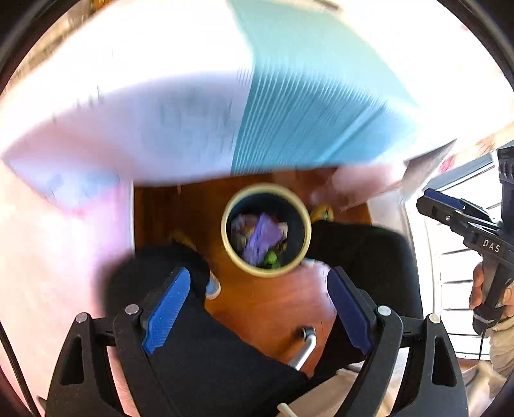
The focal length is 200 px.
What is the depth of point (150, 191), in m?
0.694
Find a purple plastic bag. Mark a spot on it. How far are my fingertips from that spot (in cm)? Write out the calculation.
Where the fingertips would meet: at (255, 268), depth: about 13.1 cm
Purple plastic bag: at (266, 235), depth: about 56.7 cm
Forward = object depth - fingertip depth = 56.7 - 13.1 = 43.6 cm
Right of the fingertips: about 3.1 cm
Down from the fingertips: about 1.9 cm
Distance = sqrt(forward^2 + right^2 + down^2) = sqrt(43.6^2 + 3.1^2 + 1.9^2) = 43.8 cm
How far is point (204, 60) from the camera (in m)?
0.095
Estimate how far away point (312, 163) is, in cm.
25.6
